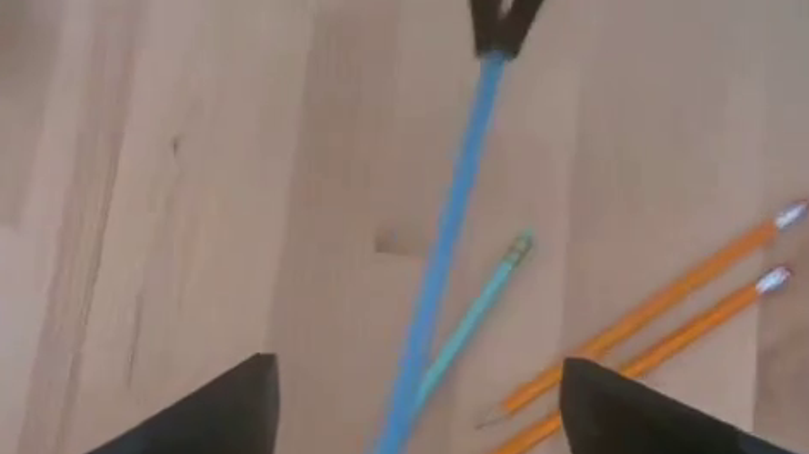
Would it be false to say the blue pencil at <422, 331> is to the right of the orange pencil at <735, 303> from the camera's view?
yes

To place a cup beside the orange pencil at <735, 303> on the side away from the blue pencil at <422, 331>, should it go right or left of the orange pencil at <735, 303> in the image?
right

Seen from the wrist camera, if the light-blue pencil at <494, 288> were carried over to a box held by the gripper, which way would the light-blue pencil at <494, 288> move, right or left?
left

